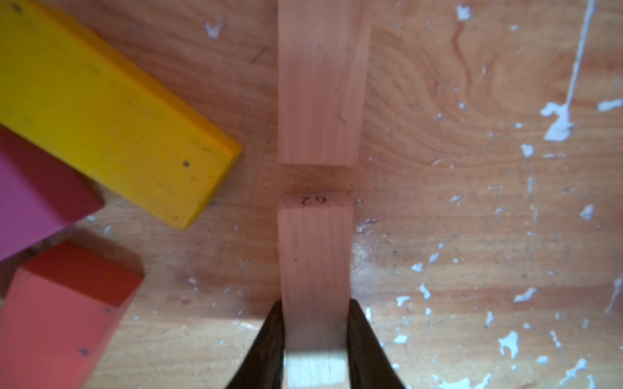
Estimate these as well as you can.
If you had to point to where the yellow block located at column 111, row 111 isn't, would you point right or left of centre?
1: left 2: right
2
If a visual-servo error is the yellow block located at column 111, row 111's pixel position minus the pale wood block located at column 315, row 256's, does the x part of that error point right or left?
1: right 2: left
2
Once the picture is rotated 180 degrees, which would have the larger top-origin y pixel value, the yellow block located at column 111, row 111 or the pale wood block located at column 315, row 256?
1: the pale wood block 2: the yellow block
2
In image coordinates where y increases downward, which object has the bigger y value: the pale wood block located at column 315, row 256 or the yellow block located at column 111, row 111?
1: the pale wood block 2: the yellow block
1
